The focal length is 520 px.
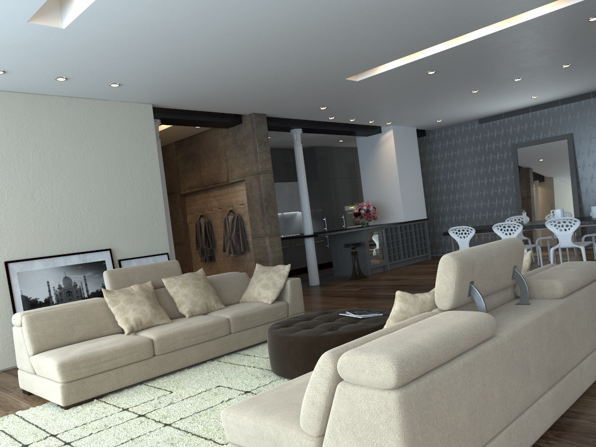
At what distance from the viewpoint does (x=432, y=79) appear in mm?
7444

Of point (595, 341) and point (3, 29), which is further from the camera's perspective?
point (3, 29)

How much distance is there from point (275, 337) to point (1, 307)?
3357 millimetres

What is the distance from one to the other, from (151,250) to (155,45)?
2.83m

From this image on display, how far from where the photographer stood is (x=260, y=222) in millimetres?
8290

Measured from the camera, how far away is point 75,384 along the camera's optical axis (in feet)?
12.5

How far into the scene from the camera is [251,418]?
218 centimetres

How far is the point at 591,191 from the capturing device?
10022mm

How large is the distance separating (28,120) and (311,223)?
509 cm

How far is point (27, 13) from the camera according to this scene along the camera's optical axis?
3928 millimetres

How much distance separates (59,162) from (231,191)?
10.9 feet

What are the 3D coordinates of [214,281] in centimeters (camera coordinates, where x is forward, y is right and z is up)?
(551, -89, -62)

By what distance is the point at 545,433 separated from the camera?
2515mm

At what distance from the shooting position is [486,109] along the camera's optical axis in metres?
10.4

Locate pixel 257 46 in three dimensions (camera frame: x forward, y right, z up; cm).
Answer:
(525, -41, 180)

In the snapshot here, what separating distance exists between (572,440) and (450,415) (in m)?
1.00

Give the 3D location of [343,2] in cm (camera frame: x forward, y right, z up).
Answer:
(441, 39, 189)

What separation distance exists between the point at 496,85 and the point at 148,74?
18.3 feet

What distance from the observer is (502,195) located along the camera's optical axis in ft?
36.9

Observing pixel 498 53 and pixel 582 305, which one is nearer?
pixel 582 305

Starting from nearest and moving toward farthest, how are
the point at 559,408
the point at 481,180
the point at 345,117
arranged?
the point at 559,408, the point at 345,117, the point at 481,180

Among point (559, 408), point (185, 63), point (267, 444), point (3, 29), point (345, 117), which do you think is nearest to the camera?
point (267, 444)
